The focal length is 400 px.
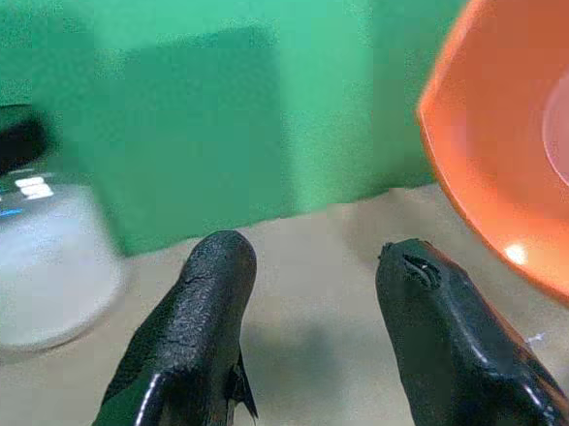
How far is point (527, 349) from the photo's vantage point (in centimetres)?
6.2

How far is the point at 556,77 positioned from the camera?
21.6 cm

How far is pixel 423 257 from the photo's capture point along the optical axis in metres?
0.08

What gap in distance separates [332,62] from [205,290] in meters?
0.34

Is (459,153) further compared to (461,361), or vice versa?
(459,153)

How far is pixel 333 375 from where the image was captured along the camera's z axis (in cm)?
25.4

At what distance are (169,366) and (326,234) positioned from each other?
1.113 feet

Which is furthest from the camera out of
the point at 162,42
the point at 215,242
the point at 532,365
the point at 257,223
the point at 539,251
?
the point at 257,223

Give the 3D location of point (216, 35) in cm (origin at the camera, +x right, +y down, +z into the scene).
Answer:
(-5.7, -14.9, 33.3)

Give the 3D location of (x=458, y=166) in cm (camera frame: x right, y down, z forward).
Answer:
(9.1, -2.5, 20.8)

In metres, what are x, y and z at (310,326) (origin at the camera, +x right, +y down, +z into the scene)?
(0.019, 0.084, 0.290)

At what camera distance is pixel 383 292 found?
94 mm

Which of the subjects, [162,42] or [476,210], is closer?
[476,210]

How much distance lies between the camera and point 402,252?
8.5cm

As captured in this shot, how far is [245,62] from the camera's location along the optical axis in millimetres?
348

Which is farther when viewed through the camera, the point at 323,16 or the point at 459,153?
the point at 323,16

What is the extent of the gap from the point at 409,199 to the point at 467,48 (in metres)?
0.23

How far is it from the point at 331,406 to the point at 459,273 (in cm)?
19.5

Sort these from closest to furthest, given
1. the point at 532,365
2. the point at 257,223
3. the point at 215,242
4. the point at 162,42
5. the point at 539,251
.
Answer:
the point at 532,365 → the point at 215,242 → the point at 539,251 → the point at 162,42 → the point at 257,223

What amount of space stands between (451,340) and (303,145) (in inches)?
13.52

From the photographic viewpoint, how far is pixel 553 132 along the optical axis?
216 mm

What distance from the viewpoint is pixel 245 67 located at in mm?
350

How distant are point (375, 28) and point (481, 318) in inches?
13.68
